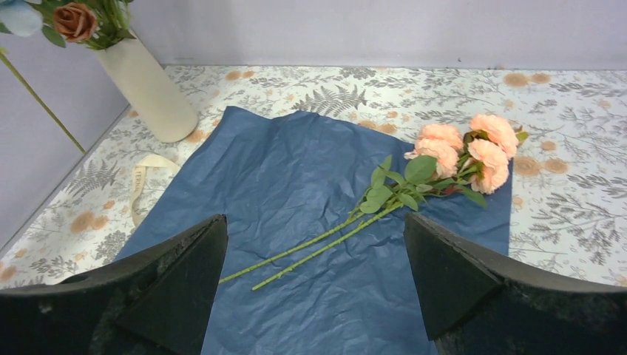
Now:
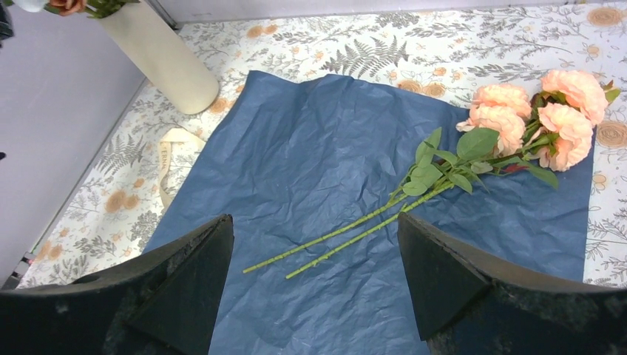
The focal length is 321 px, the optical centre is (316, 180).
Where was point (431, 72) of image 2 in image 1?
[385, 114]
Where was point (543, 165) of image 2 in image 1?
[474, 189]
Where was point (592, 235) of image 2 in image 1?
[513, 245]
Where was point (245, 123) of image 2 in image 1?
[220, 151]
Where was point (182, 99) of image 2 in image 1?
[163, 128]
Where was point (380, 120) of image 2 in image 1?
[341, 150]
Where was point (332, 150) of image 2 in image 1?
[299, 174]
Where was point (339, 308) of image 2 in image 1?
[301, 315]
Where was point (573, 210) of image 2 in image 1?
[498, 225]
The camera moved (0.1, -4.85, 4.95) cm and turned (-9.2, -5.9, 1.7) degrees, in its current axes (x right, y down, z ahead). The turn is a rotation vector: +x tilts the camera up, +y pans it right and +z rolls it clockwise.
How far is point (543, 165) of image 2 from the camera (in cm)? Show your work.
Match in image 1: (474, 189)
Lens distortion: small
With the camera's turn undone = (474, 189) rotated by (9.2, 5.9, -1.7) degrees = (519, 131)
Disparity in y = 131 - 165 = -34 px
Pixels from centre = 131 - 180 = -49 px
Depth = (focal length × move down - pixels from centre × move ahead) / disparity = (321 × (-4.85) - (-49) × 4.95) / (-34) = (-1556.85 - (-242.55)) / (-34) = -1314.3 / (-34) = 38.7 cm
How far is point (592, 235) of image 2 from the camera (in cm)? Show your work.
Match in image 1: (513, 245)
Lens distortion: small
With the camera's turn undone = (513, 245) rotated by (9.2, 5.9, -1.7) degrees = (559, 189)
Disparity in y = 189 - 235 = -46 px
Pixels from centre = 189 - 180 = 9 px
Depth = (focal length × move down - pixels from centre × move ahead) / disparity = (321 × (-4.85) - 9 × 4.95) / (-46) = (-1556.85 - 44.55) / (-46) = -1601.4 / (-46) = 34.8 cm
